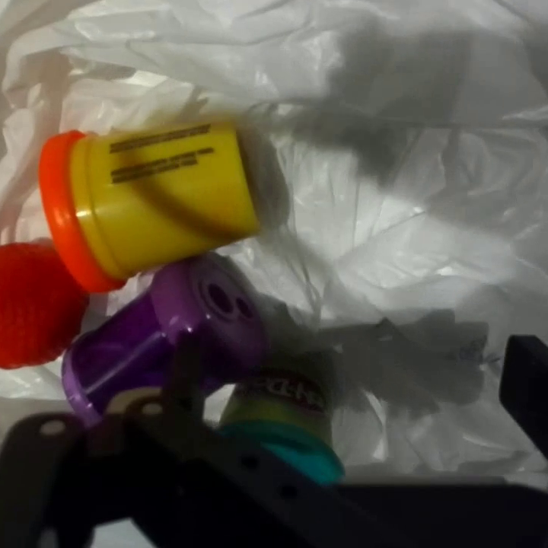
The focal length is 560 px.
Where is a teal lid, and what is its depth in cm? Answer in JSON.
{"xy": [283, 438], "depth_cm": 16.6}
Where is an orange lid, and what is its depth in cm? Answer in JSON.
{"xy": [97, 282], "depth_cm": 16.7}
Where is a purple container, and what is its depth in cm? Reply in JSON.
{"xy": [195, 301], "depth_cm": 17.0}
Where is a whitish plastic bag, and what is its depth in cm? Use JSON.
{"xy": [482, 134], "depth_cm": 16.6}
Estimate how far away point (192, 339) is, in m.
0.150
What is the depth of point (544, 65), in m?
0.137
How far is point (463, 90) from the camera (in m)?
0.151
